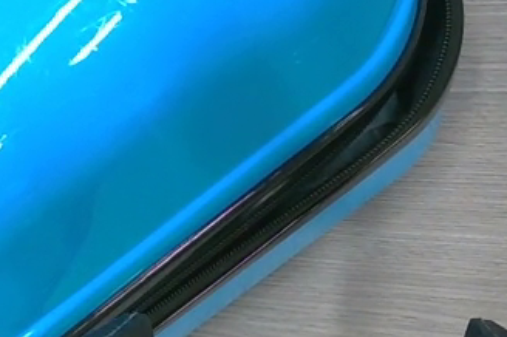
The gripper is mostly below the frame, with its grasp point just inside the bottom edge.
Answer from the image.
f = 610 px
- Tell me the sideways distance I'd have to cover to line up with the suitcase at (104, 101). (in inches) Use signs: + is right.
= -2.3
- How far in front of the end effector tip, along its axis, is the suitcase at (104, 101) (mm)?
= 61
